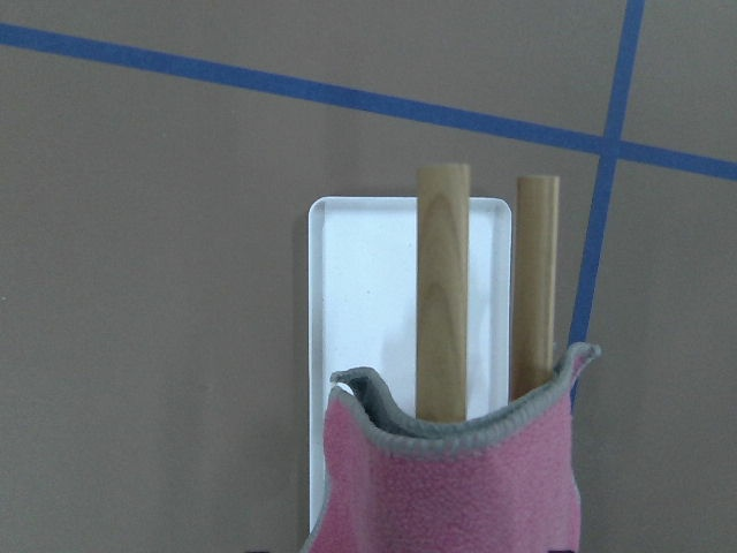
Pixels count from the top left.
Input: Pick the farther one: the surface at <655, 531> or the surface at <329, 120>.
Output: surface at <655, 531>
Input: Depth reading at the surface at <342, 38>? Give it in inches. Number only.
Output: 10.6
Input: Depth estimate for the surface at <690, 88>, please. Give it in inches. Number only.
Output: 11.6
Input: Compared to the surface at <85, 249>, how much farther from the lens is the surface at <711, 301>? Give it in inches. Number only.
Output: 1.8
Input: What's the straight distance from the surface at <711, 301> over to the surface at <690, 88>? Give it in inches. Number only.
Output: 4.7
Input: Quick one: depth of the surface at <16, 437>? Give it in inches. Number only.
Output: 10.3
